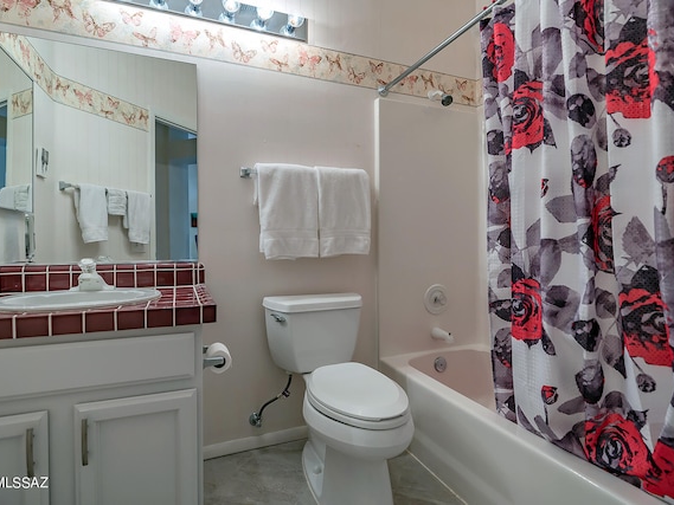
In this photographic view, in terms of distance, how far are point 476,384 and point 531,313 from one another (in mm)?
1207

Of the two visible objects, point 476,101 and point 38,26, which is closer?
point 38,26

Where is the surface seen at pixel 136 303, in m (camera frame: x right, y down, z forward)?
(-0.59, 0.15, 1.07)

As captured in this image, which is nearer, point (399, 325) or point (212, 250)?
point (212, 250)

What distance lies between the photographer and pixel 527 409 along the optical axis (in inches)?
45.0

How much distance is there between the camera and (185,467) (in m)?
1.03

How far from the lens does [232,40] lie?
171 centimetres

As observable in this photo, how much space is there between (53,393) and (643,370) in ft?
4.67

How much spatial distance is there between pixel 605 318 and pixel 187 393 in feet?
3.73

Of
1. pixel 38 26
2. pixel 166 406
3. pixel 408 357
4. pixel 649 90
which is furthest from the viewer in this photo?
pixel 408 357

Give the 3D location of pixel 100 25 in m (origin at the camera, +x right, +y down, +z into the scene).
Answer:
(-0.98, -0.94, 1.50)

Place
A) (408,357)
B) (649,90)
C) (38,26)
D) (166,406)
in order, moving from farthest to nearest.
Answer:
(408,357) > (38,26) > (166,406) > (649,90)

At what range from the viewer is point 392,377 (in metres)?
1.90

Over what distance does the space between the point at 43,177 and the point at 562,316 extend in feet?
6.09

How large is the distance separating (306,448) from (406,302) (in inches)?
35.7

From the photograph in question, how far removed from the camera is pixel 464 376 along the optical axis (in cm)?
215

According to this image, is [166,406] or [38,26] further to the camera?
[38,26]

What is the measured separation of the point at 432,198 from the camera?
2.15m

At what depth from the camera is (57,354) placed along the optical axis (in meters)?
0.90

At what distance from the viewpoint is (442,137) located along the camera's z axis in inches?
85.1

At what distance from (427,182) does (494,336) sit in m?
1.08

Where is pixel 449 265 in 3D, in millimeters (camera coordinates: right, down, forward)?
(662, 77, 2204)

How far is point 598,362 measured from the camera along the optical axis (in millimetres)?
977
